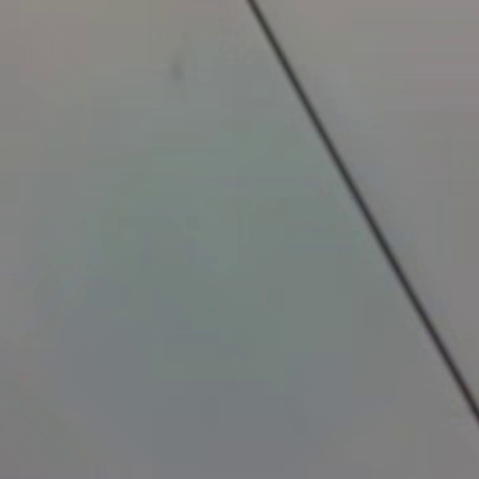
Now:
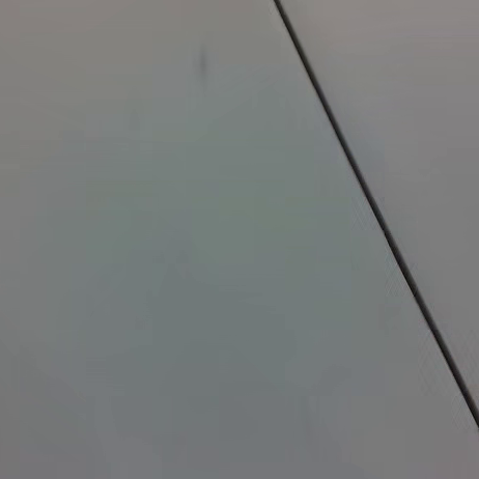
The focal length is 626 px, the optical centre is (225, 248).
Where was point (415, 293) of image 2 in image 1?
[410, 291]
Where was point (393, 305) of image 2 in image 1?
[389, 304]
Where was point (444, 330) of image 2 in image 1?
[441, 325]
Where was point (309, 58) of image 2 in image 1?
[289, 59]
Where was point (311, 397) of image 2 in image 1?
[312, 402]
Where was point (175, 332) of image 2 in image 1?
[172, 346]
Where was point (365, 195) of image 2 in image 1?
[354, 194]
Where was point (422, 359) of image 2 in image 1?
[421, 356]
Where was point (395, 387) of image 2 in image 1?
[395, 386]
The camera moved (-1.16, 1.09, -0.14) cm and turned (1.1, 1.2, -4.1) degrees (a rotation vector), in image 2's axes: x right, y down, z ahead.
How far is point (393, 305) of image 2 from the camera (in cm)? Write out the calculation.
Match in image 1: (389, 304)
Lens distortion: small
Corrected for the turn = (389, 304) rotated by (-1.1, -1.2, 4.1) degrees = (371, 327)
Disparity in x = 371 - 393 = -22 px
Pixels from centre = 371 - 225 = 146 px
Depth = (focal length * move right - pixels from centre * move ahead) / disparity = (626 * (-1.16) - 146 * (-0.14)) / (-22) = (-726.16 - (-20.44)) / (-22) = -705.72 / (-22) = 32.1 cm
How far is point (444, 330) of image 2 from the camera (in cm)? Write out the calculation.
Match in image 1: (441, 325)
Lens distortion: small
Corrected for the turn = (441, 325) rotated by (-1.1, -1.2, 4.1) degrees = (421, 351)
Disparity in x = 421 - 444 = -23 px
Pixels from centre = 421 - 225 = 196 px
Depth = (focal length * move right - pixels from centre * move ahead) / disparity = (626 * (-1.16) - 196 * (-0.14)) / (-23) = (-726.16 - (-27.44)) / (-23) = -698.72 / (-23) = 30.4 cm
